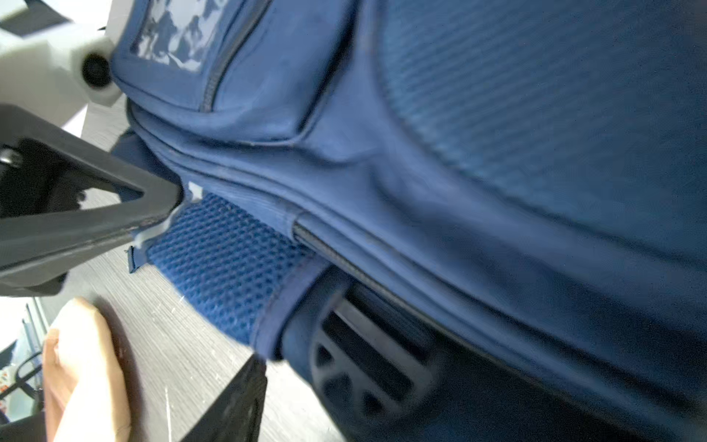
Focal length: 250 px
Q1. I need the actual distance from the surface at (73,109) to the surface at (176,301), not the on-screen one. Use cm. Digits only.
A1. 15.1

Q2. the camera and the surface at (112,158) more than 30 cm apart? (Y/N)
A2. N

Q3. Depth estimate for the surface at (189,413), please. Use cm. Digits only.
A3. 19.7

Q4. Depth of the surface at (161,52) from the viewer? Use cm. Digits only.
A4. 12.6

Q5. What's the distance from my viewpoint to the surface at (176,301)? Use cm. Digits only.
A5. 22.3

Q6. What is the Euclidean distance between the surface at (189,413) and the surface at (112,158)? Use cm. Digits only.
A6. 18.8

Q7. How far away does the surface at (57,147) sit from the point where this was shot? Use cm. Digits only.
A7. 11.8

Q8. is the camera less than 10 cm away from the surface at (183,381)
(Y/N)
A8. N

